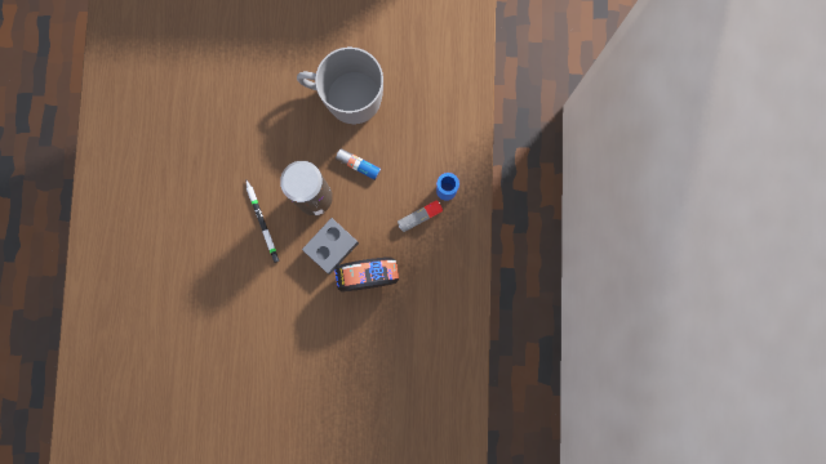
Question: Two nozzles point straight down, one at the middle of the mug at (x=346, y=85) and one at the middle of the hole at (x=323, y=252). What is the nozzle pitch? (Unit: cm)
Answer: roughly 23.5 cm

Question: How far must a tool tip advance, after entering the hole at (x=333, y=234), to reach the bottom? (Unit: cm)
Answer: roughly 0.8 cm

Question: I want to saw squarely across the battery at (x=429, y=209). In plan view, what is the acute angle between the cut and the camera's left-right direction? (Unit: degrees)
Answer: roughly 62°

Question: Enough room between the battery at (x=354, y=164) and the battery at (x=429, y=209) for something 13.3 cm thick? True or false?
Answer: false

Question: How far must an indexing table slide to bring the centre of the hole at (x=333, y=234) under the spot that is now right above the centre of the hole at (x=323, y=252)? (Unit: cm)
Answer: roughly 3.0 cm

